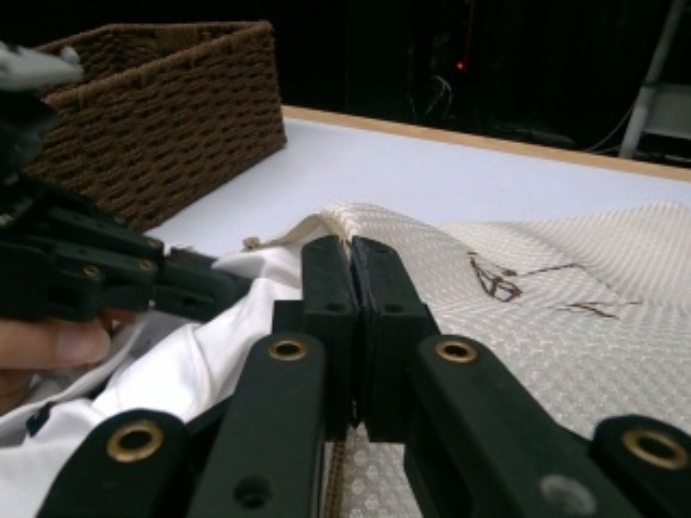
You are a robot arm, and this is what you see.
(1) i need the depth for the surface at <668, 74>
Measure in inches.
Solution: About 55 in from the camera.
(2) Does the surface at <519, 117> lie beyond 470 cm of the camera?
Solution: no
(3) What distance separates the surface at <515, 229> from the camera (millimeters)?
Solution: About 323 mm from the camera.
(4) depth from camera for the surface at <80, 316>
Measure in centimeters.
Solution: 16 cm, roughly.
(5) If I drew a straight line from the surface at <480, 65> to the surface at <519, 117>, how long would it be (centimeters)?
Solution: My estimate is 27 cm.
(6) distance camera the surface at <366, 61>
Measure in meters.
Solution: 1.52 m, roughly.
